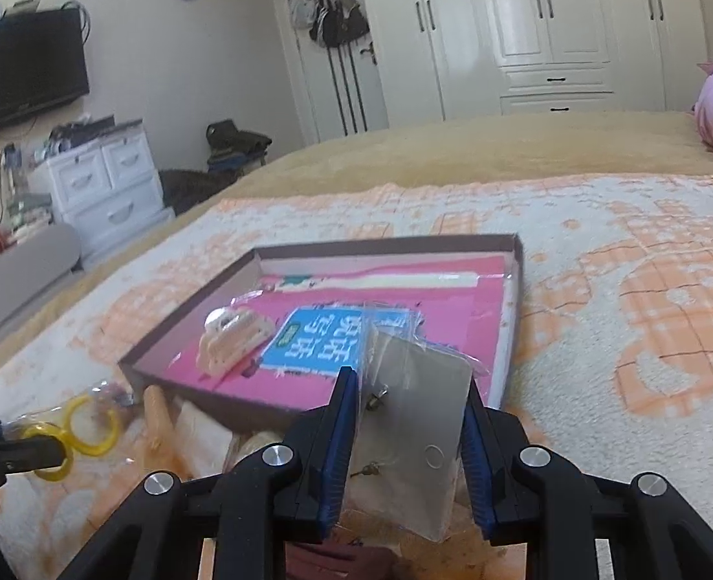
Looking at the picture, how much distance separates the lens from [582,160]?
0.671 meters

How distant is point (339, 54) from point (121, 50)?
1896mm

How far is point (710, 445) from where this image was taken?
0.132m

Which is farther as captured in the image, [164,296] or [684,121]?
[684,121]

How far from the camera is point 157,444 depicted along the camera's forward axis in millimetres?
208

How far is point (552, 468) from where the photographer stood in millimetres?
67

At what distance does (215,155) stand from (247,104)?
0.651 meters

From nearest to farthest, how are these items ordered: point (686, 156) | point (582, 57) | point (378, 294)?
point (378, 294)
point (686, 156)
point (582, 57)

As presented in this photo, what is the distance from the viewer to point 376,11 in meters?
2.253

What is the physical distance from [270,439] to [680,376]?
249 millimetres

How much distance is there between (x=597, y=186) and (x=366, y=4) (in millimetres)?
2537

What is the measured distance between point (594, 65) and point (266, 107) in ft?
8.130

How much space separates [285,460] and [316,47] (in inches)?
142.82

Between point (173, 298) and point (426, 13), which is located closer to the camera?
point (173, 298)

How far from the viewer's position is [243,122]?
2.701m

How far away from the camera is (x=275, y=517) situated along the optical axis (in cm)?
6.6

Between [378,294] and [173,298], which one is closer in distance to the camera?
[378,294]

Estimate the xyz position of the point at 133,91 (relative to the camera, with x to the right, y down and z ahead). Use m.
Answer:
(-1.287, -1.082, 1.771)

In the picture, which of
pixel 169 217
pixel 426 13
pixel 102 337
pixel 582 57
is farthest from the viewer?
pixel 426 13

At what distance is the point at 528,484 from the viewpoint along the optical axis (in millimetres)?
67

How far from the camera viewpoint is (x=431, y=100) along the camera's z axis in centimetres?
247.1

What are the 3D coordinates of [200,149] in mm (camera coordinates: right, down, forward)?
(-1034, -898, 2338)

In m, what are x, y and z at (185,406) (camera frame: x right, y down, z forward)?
(-0.117, 0.078, 0.243)
